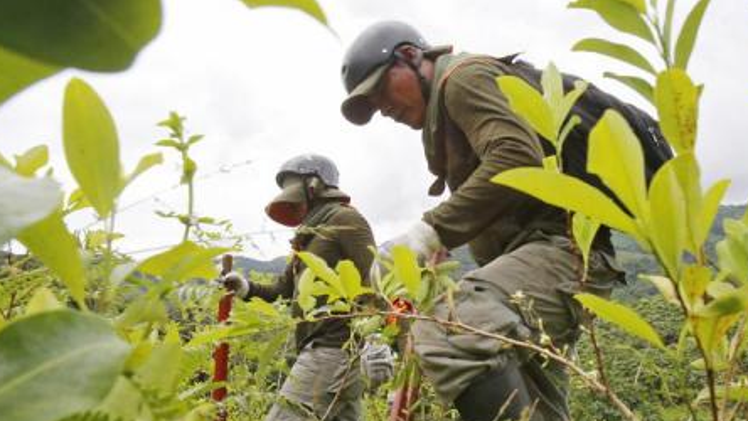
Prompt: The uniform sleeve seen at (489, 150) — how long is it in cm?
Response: 49

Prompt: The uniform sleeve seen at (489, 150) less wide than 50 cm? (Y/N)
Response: Y

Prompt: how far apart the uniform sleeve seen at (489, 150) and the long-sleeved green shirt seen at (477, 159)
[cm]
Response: 29

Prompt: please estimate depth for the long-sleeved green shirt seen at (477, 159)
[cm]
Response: 261

